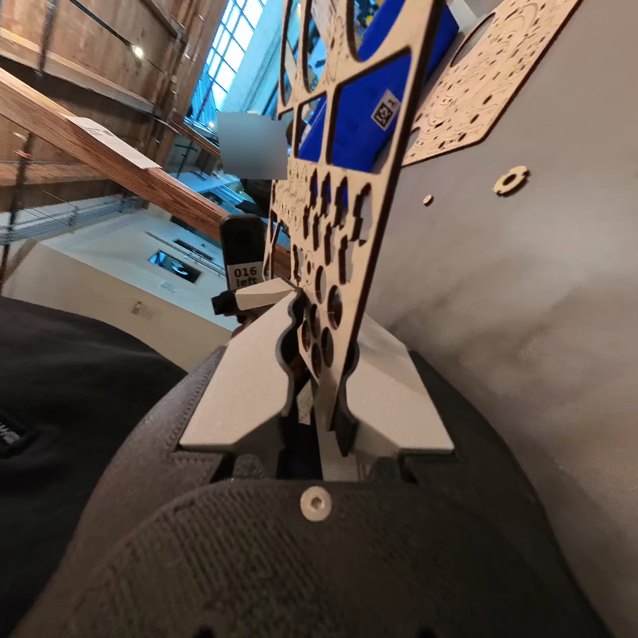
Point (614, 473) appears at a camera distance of 3 in.
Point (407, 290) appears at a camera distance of 8 in.
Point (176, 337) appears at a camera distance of 160 in.
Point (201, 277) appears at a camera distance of 195 in.
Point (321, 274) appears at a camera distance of 5 in.
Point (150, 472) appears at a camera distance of 2 in.
